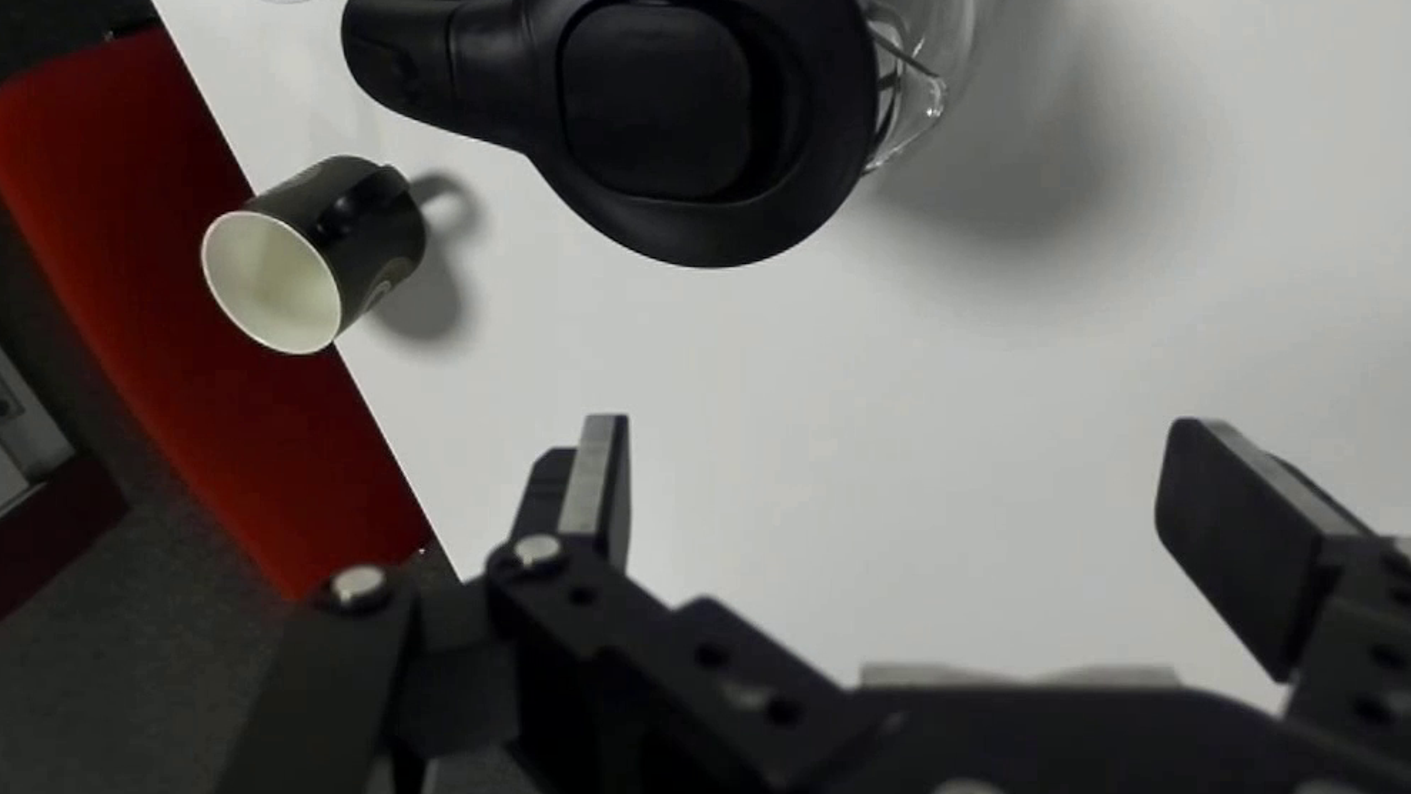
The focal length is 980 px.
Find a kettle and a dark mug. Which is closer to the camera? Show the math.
Kettle: at (718, 70), depth ≈ 25.9 cm
Dark mug: at (355, 236), depth ≈ 53.7 cm
Depths: 25.9 < 53.7
Answer: kettle
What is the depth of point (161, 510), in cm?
209.4
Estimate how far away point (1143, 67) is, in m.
0.434
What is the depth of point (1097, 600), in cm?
58.3
